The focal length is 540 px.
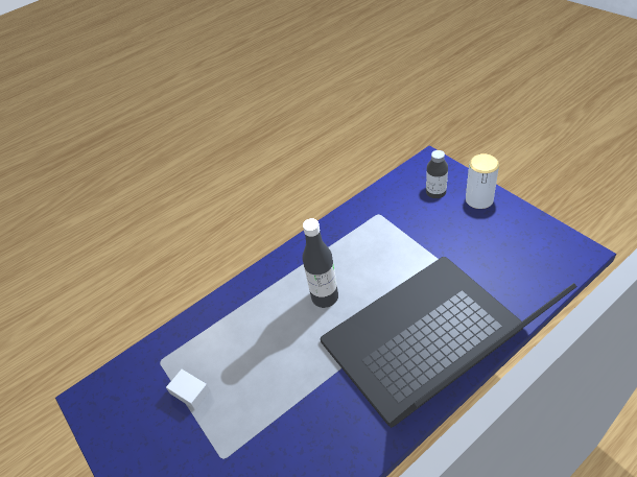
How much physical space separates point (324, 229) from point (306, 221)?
0.30m

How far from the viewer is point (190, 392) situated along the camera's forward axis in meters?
1.04

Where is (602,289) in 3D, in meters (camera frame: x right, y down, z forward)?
(0.264, 0.048, 0.503)

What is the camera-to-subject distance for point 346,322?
1.12 metres

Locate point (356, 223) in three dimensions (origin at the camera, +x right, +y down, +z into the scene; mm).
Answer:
(93, -36, 1317)

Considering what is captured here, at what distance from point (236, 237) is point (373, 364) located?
148.2 cm

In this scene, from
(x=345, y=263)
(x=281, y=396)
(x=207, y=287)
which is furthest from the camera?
(x=207, y=287)

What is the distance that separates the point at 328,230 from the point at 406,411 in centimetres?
57.3

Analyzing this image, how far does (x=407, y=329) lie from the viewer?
109.0 cm

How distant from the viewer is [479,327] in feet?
3.52

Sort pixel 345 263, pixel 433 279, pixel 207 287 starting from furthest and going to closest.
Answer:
1. pixel 207 287
2. pixel 345 263
3. pixel 433 279

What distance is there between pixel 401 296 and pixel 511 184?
151.4 centimetres

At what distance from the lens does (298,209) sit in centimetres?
250.0

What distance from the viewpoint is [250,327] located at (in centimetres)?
115.5

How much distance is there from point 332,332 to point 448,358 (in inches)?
9.23

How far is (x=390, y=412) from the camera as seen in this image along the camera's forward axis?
0.98m

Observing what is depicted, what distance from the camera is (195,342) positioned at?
1.15m

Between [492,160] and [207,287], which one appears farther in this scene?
[207,287]

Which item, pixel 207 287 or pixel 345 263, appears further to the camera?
pixel 207 287

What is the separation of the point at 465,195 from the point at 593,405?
1.939 ft

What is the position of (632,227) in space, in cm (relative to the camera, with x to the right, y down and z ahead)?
(127.8, -4.7, 219.3)

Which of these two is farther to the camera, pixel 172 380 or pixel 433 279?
pixel 433 279

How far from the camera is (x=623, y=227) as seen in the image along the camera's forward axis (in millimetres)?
2198
